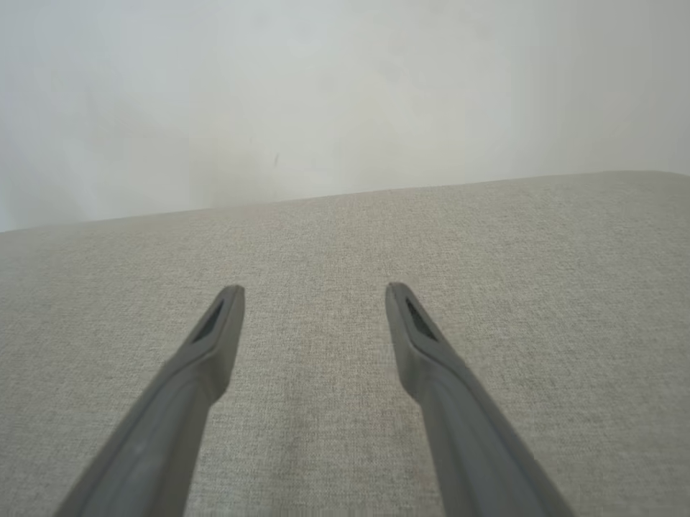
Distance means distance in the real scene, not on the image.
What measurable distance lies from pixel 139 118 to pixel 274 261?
430 millimetres

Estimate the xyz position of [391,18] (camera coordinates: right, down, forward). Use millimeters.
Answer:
(59, -305, 464)

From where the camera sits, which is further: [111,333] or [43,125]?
[43,125]

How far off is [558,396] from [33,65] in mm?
746

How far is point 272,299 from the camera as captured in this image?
0.23m

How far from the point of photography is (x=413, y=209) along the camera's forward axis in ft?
1.10

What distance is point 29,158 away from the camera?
56.6 centimetres

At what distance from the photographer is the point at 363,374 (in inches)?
6.80

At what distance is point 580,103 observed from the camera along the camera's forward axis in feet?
1.64

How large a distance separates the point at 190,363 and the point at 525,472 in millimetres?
70

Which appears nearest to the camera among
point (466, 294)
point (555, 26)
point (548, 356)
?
point (548, 356)

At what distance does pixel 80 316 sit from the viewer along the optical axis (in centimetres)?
23.4

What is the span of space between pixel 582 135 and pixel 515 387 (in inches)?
19.87

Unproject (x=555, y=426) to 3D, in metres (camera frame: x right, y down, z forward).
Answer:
(0.089, 0.071, 0.142)

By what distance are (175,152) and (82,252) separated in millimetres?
279

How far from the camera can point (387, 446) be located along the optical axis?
142 millimetres

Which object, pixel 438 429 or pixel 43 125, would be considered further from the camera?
pixel 43 125

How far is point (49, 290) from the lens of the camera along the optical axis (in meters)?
0.27

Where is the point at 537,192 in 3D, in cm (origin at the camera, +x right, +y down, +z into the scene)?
(18.1, -6.1, 33.9)

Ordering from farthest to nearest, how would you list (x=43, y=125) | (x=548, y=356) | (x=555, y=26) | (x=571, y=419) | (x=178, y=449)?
(x=43, y=125)
(x=555, y=26)
(x=548, y=356)
(x=571, y=419)
(x=178, y=449)

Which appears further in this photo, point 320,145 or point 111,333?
point 320,145

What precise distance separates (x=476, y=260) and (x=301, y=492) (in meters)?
0.18

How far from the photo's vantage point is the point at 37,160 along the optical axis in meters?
0.57
